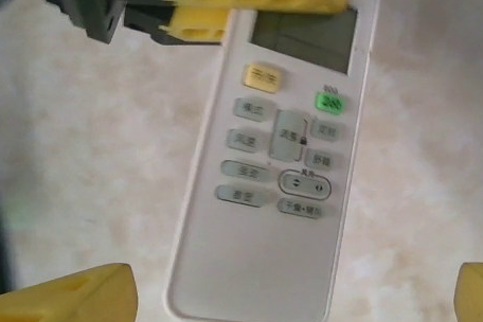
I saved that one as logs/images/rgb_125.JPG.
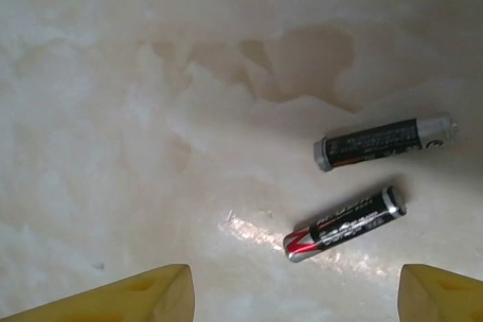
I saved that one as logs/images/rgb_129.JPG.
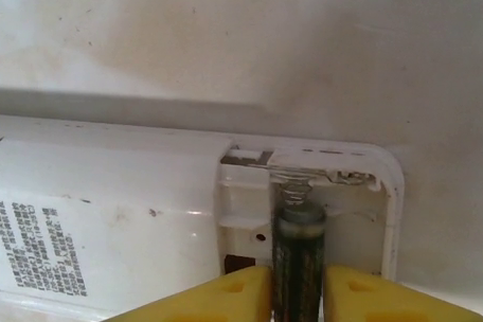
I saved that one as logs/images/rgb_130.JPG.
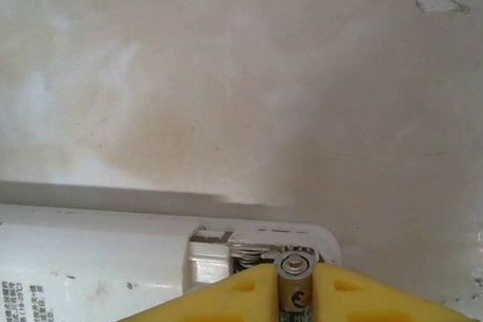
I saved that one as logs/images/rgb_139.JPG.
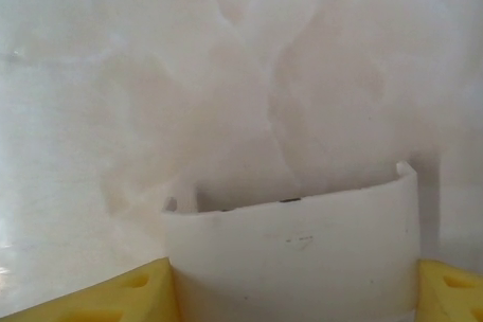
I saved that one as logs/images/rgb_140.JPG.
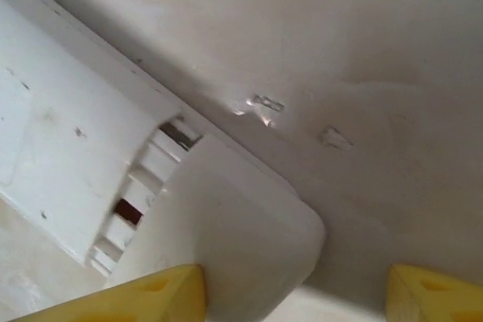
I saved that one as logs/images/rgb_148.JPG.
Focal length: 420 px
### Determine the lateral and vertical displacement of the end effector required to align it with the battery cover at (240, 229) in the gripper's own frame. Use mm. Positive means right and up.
[-12, +16]

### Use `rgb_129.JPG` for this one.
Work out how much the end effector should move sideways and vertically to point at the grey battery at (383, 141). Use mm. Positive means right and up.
[+26, +15]

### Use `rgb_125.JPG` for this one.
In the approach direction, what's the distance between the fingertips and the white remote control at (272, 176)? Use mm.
45

